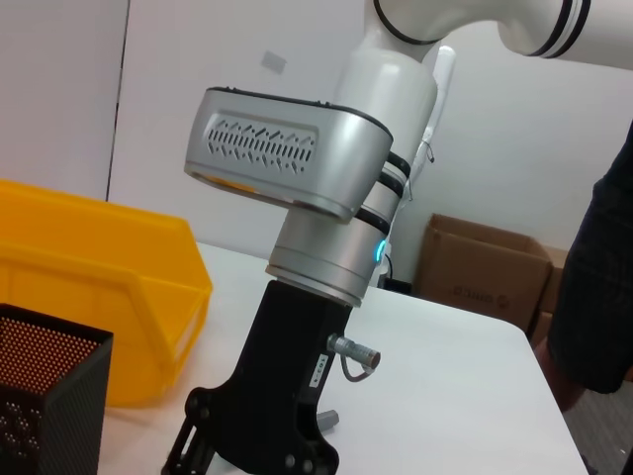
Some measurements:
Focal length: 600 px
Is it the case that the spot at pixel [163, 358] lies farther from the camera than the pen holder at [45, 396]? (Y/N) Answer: Y
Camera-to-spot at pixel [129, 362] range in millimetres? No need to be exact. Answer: 437 millimeters
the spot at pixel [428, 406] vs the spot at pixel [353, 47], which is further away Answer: The spot at pixel [353, 47]
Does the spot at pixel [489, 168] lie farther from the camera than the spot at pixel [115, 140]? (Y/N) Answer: Y
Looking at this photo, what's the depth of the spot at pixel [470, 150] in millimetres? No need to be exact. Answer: 2616 millimeters
